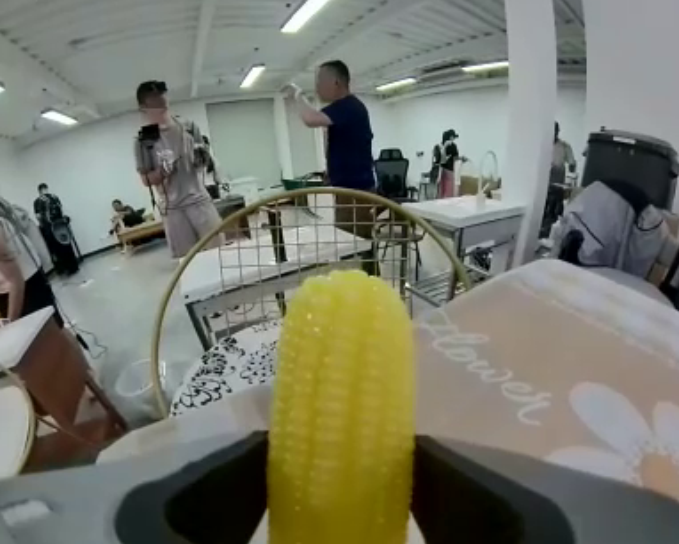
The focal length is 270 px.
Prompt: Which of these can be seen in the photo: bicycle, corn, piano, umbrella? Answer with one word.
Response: Corn

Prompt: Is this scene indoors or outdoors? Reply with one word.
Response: Indoors

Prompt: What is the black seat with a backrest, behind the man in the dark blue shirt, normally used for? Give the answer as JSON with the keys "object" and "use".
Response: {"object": "chair", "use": "sitting"}

Prompt: how much farther is the spot at [295, 77] compared to the spot at [279, 59]
(Unit: feet) Return JSON.
Response: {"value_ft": 2.5}

